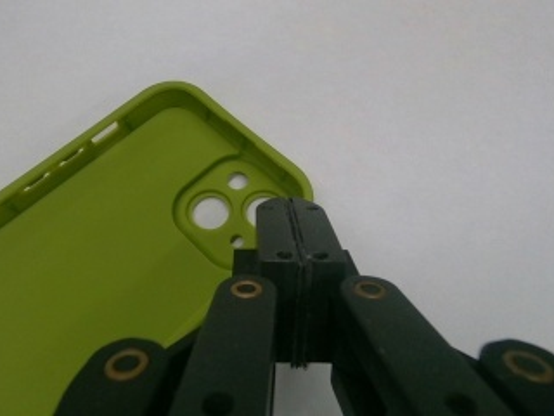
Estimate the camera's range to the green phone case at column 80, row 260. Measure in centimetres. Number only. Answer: 10.9
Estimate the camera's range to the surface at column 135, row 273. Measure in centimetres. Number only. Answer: 11.0
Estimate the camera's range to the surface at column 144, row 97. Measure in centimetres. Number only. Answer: 13.7
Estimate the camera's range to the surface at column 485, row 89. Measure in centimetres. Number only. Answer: 16.2
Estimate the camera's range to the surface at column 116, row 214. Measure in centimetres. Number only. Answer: 12.6
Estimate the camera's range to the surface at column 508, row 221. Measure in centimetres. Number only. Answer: 13.5
